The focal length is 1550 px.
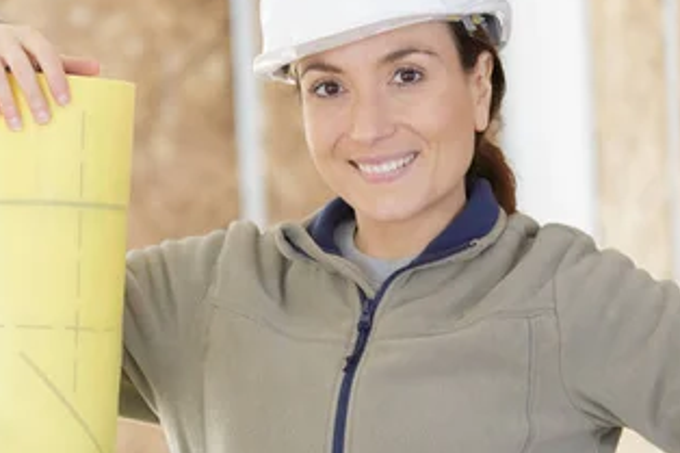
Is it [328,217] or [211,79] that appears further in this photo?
[211,79]

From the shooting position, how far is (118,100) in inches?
68.4

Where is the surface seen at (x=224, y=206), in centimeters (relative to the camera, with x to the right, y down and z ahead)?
(-31, -5, 410)

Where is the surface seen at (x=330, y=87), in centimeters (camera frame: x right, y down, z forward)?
(-1, -16, 185)

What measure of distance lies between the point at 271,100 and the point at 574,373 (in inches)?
97.2

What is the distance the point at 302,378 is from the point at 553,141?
2.46 meters

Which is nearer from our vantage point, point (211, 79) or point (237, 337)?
point (237, 337)

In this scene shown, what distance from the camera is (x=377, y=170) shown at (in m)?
1.84

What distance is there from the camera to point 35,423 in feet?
5.54

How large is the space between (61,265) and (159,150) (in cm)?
238

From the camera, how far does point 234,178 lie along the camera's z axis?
4114 mm

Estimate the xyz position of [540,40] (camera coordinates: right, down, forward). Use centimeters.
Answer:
(54, -50, 420)

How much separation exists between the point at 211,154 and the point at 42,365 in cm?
242

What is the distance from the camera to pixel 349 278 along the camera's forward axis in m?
1.83

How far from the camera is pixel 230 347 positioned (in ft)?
6.07

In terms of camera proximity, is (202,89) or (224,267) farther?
(202,89)

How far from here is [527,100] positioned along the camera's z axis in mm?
4271

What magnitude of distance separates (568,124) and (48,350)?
253 cm

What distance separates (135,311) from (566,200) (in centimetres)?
230

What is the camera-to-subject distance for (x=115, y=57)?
158 inches

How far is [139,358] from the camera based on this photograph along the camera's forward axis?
194cm
